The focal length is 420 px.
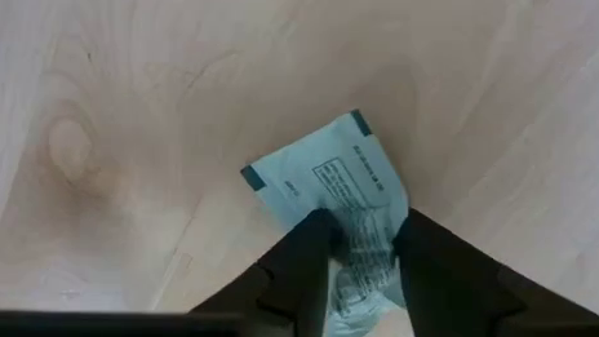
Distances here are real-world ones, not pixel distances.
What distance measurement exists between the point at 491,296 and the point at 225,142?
0.07 meters

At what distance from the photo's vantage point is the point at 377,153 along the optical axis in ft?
0.32

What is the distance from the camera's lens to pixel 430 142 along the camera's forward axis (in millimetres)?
97

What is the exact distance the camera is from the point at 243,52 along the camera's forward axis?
94 mm

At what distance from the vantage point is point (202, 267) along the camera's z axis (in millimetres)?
114

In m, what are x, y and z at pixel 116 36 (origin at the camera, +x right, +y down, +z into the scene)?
(-0.042, -0.030, 0.095)

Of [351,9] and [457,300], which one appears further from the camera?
[351,9]

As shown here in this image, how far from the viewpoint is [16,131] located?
0.10 metres

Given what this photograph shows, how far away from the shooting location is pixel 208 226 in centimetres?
11.0

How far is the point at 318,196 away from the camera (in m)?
0.10

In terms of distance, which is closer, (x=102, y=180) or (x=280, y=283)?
(x=280, y=283)

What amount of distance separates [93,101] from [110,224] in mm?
33

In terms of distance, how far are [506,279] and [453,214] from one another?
0.04 m

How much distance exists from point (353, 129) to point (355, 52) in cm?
1.7

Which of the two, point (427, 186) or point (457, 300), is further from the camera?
point (427, 186)

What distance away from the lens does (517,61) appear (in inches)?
3.52

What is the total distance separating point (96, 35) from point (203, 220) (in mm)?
51

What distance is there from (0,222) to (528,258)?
0.460ft

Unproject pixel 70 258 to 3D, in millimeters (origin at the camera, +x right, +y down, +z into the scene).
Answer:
(-63, 25, 117)

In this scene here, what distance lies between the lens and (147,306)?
0.12 m

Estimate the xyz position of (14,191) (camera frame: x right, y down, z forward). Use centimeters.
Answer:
(-7.5, 0.6, 11.1)
